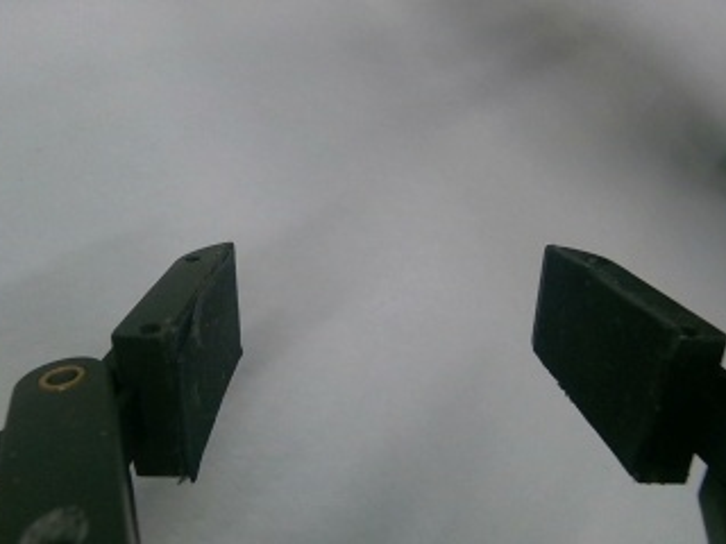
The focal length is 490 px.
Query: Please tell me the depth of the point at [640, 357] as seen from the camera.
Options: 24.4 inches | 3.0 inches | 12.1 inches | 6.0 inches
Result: 3.0 inches
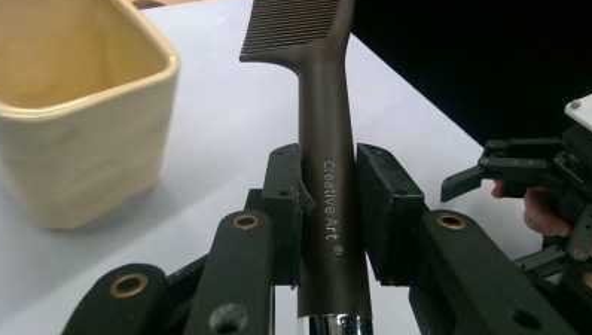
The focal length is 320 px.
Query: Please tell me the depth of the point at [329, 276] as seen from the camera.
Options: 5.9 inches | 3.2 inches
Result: 3.2 inches
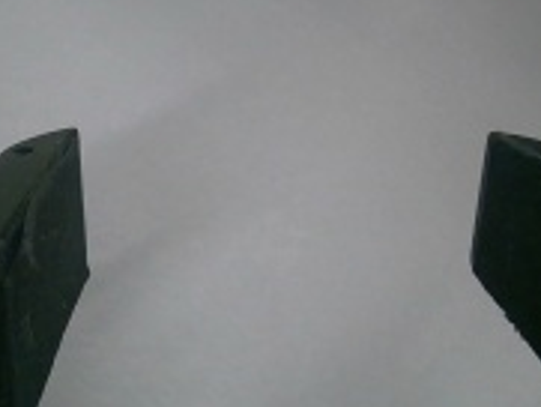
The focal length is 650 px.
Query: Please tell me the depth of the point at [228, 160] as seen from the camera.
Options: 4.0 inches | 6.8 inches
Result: 6.8 inches
